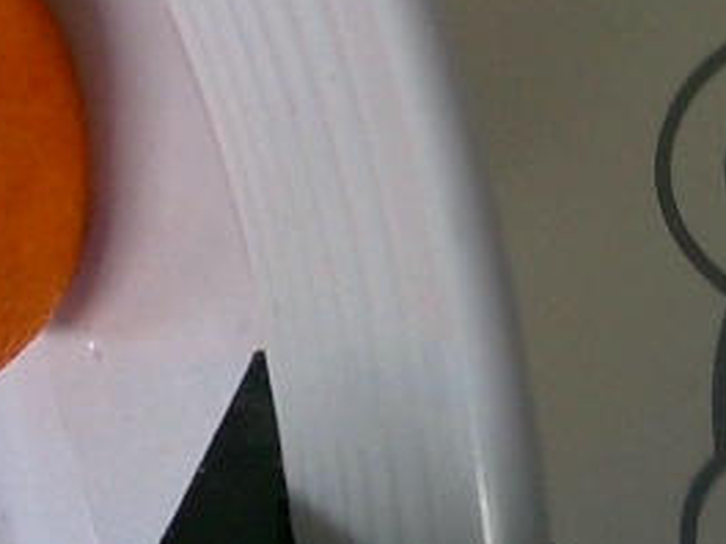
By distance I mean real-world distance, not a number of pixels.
1. What's the straight distance from the spot at column 306, row 17 over to the spot at column 589, row 435?
105 mm or so.
2. Estimate how far from the lens the spot at column 306, row 17 is.
It's roughly 66 mm from the lens.
3. How much is the distance from the spot at column 581, row 372 to the spot at column 537, row 380?
About 8 mm apart.
4. Let me know the depth of the spot at column 581, row 372.
Approximately 158 mm.
5. camera to the spot at column 702, row 517 distance pls
Estimated at 148 mm.
6. camera to the spot at column 114, row 465 distance pls
It's about 165 mm away.
7. Does the spot at column 589, row 435 lie beyond 350 mm of the camera?
No
